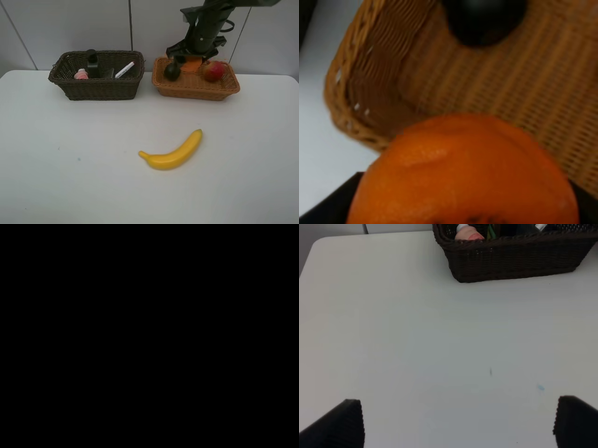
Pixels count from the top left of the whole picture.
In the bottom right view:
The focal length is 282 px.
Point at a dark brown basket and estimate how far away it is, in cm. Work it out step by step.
Pixel: (513, 259)
Opposite edges: (444, 253), (587, 253)
Apparent size = 587 - 444 = 143 px
Actual size: about 23.8 cm
Distance from the camera = focal length * actual size / apparent size = 282 * 23.8 / 143 = 46.9 cm
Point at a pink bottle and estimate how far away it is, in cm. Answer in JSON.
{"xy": [469, 232], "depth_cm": 49.0}
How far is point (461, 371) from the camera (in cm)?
40.6
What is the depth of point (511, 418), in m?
0.36
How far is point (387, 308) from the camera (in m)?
0.48
